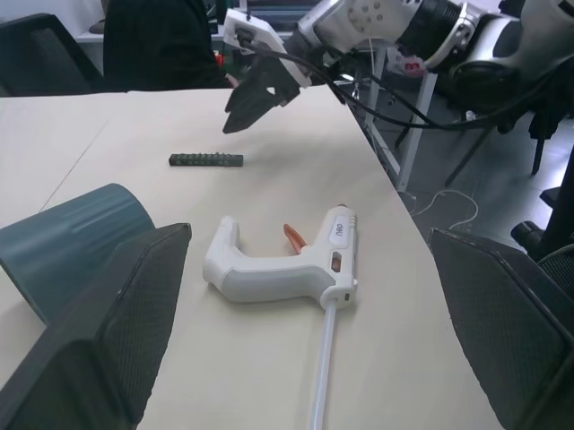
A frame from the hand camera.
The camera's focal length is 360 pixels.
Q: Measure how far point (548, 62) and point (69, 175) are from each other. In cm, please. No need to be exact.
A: 54 centimetres
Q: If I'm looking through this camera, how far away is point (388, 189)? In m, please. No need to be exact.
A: 0.41 metres
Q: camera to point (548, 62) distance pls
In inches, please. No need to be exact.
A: 12 inches
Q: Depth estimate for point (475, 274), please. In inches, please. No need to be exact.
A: 3 inches
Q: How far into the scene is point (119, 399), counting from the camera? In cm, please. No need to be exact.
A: 6 centimetres
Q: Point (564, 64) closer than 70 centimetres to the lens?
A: yep
